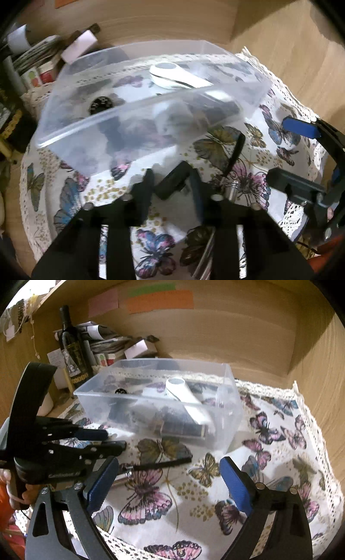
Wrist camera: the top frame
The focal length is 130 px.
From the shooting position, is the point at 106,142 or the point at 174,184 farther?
the point at 174,184

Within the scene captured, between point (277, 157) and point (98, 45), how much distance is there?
0.396m

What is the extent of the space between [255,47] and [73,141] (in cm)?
48.3

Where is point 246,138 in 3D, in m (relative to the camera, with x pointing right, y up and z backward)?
(0.104, 0.002, -0.166)

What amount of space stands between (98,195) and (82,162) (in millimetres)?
37

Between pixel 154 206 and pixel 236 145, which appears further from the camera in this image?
pixel 236 145

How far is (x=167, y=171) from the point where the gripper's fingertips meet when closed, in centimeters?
0.5

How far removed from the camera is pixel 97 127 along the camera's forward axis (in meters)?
0.073

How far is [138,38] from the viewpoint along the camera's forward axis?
0.252 meters

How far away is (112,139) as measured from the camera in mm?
90

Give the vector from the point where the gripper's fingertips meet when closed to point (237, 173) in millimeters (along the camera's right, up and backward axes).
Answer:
(74, -5, -4)

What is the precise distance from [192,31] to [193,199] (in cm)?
41.3

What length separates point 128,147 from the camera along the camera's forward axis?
0.109 metres

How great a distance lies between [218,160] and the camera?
5.62 inches

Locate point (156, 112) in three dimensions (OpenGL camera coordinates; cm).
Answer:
(-1.1, 1.8, -8.9)

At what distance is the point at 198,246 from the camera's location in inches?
3.50

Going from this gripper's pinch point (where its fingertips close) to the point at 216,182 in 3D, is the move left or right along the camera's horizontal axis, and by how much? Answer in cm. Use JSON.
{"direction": "right", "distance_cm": 4.6}

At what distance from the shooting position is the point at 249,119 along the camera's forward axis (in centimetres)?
18.9

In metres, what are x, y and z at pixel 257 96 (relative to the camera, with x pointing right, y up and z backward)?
(0.115, 0.057, -0.146)

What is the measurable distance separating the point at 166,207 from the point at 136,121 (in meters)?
0.080

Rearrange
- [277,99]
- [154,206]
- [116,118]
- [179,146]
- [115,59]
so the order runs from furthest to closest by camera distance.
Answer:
[277,99] > [115,59] > [179,146] > [154,206] > [116,118]

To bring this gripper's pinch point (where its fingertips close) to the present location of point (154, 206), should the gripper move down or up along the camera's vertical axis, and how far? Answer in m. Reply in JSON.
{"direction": "down", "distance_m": 0.027}

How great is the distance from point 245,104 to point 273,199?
128 millimetres

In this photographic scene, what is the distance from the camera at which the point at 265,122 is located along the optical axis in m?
0.189

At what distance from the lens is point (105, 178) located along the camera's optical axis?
0.116 meters

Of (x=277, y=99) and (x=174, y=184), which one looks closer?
(x=174, y=184)

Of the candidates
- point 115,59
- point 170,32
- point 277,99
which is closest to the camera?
point 115,59
